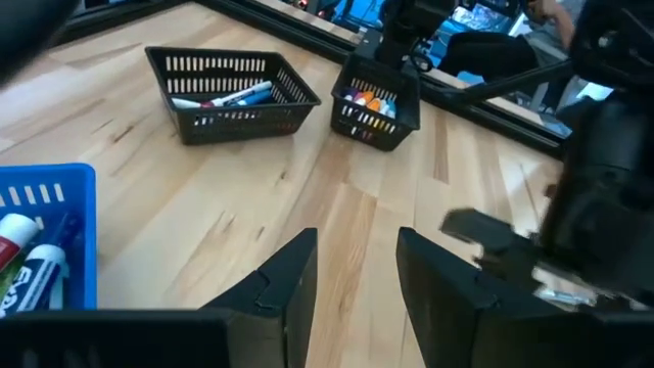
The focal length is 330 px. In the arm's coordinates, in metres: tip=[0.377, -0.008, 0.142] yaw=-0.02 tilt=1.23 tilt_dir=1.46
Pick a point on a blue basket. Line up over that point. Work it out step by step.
Blue basket: at (46, 190)
Spot straight below the gripper: below the picture
Offset right in the picture ≈ -0.170 m
Offset up in the picture ≈ 0.085 m
Picture right, in the arm's axes = (cos(yaw), sin(yaw)) = (cos(-0.02), sin(-0.02)) = (1.000, -0.020)
Picture up, in the arm's axes = (-sin(yaw), cos(yaw)) = (0.020, 1.000)
Move = offset right · picture right + offset up · picture up = -0.170 · (1.000, -0.020) + 0.085 · (0.020, 1.000) = (-0.168, 0.088) m
Goal = tip + move = (0.377, -0.008) + (-0.168, 0.088) = (0.209, 0.080) m
Length of the move = √((-0.168)² + 0.088²) = 0.190 m
Already lined up (within 0.02 m)? 0.190 ≥ 0.02, so no
